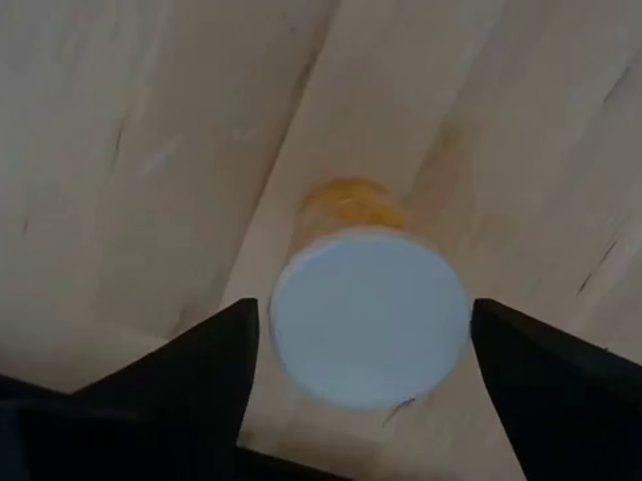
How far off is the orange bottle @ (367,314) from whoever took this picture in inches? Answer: 4.1 inches
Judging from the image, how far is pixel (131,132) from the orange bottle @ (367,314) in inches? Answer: 4.0 inches
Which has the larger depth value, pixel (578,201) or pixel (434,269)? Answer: pixel (578,201)
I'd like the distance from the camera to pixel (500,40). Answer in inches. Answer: 5.6 inches
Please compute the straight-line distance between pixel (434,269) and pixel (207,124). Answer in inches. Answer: 3.6 inches
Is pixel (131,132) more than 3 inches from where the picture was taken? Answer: yes
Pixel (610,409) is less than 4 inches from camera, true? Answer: yes
